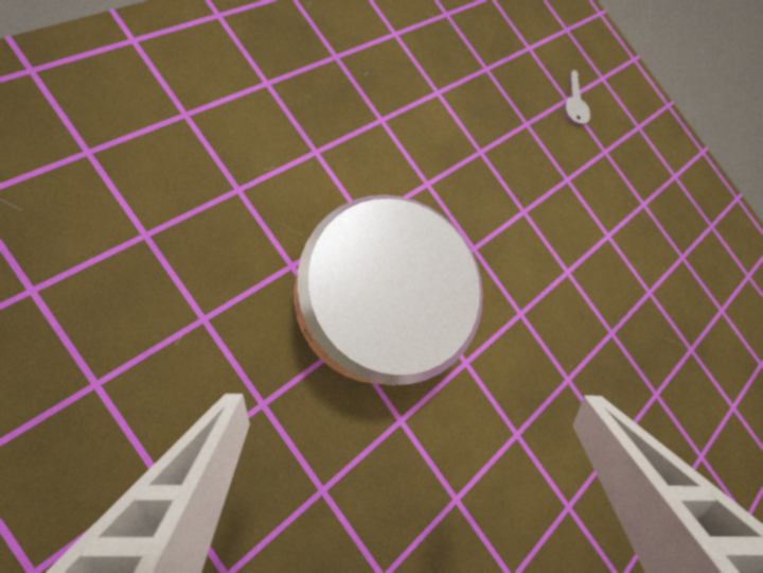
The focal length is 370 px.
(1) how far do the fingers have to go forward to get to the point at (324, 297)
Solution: Projected onto the approach axis, the distance from the fingertips to the point at (324, 297) comes to 61 mm.
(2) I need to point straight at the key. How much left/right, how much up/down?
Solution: The lateral and vertical move bringing the gripper in line with the key is 132 mm right and 59 mm up.
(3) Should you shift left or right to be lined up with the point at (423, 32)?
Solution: The point at (423, 32) is positioned to the gripper's right.
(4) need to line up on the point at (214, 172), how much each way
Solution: To line the gripper up with the point at (214, 172), it should move 89 mm left and 34 mm up.
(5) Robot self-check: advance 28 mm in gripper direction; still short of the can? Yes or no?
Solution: yes
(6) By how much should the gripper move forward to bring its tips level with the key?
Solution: Only counting the approach direction, the key is forward of the fingertip plane by 223 mm.
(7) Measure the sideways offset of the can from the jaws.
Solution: With respect to the gripper tips, the lateral displacement of the can is 4 mm left.
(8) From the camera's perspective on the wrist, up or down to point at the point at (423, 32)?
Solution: From the wrist cam's viewpoint, getting the tool on the point at (423, 32) means going up.
